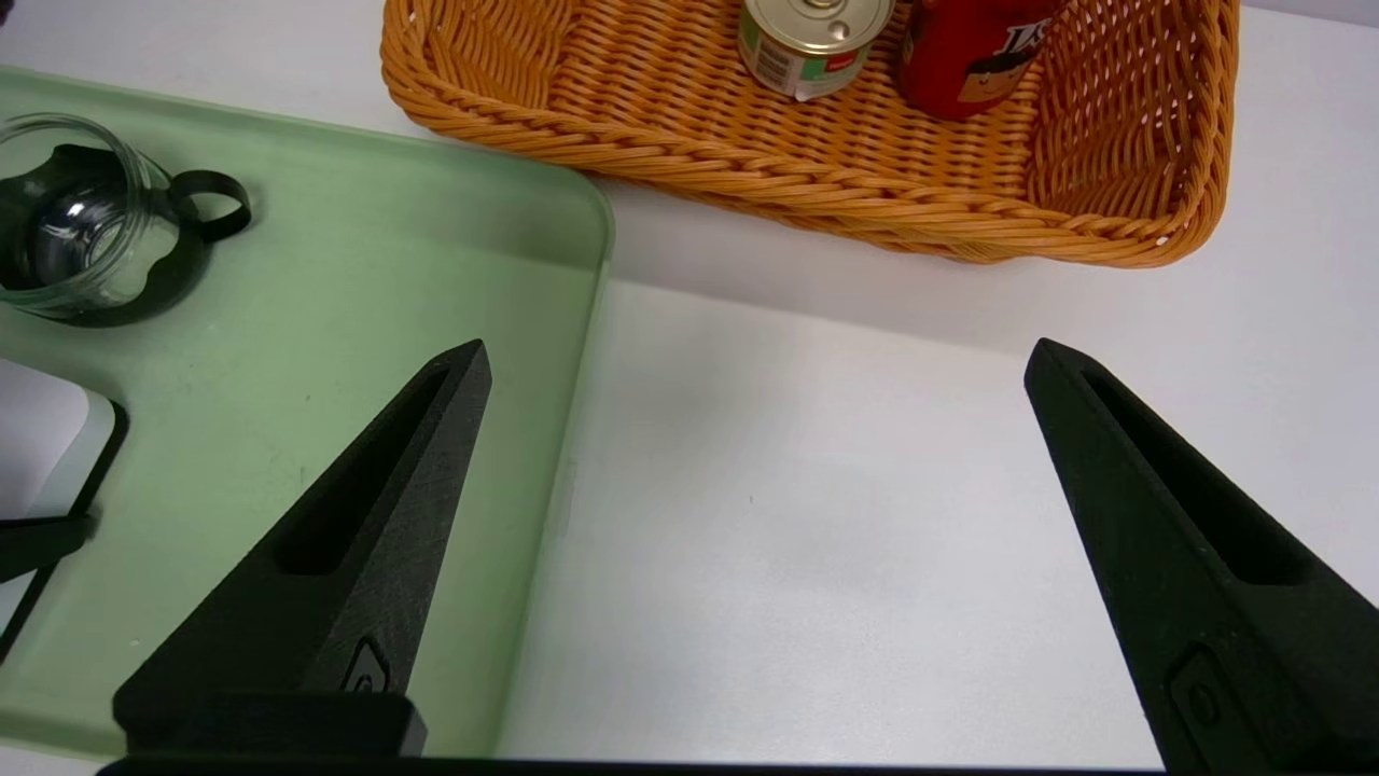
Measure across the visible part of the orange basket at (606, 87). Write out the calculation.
Physical size ≈ 27.0 cm
Opposite edges: (441, 133), (1230, 133)
Apparent size = 1230 − 441 = 789 px
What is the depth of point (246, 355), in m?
0.301
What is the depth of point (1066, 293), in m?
0.321
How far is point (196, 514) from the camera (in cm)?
28.4
